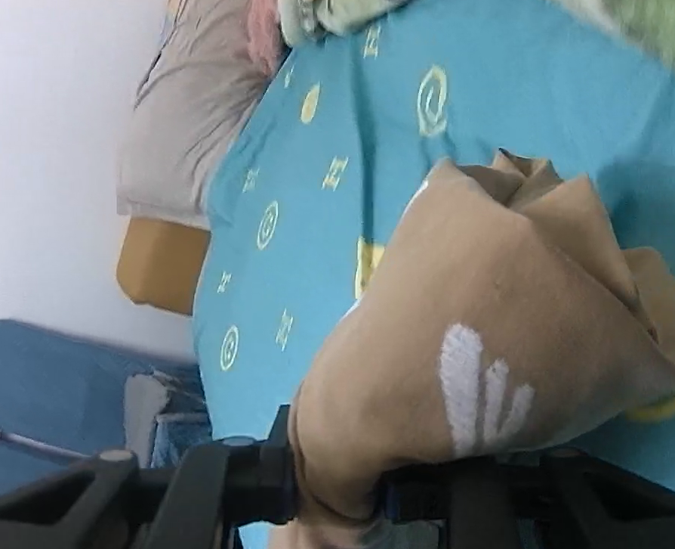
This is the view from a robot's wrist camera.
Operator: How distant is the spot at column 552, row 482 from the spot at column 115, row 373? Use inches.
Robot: 58.7 inches
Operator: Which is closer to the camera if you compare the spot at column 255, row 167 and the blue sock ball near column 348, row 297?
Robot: not found
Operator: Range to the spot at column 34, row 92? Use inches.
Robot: 45.0 inches
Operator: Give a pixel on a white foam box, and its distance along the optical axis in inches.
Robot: not visible
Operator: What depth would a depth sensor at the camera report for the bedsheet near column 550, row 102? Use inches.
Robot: 13.7 inches
